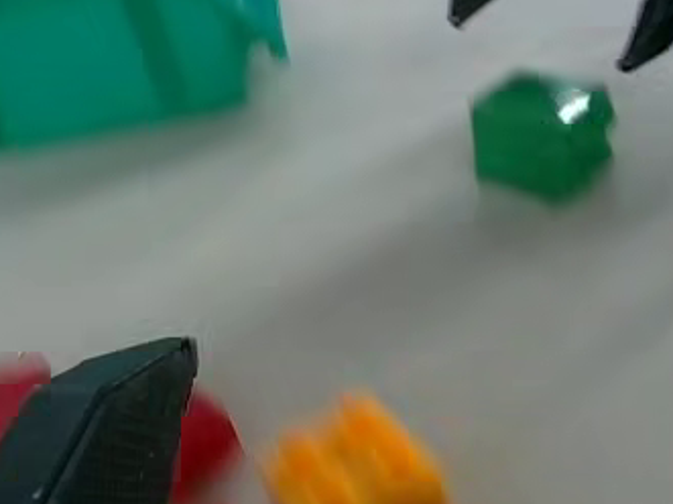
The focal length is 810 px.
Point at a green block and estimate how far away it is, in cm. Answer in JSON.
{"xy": [541, 127], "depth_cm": 30.1}
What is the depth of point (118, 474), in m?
0.07
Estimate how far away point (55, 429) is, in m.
0.07
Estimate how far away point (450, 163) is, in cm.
34.5
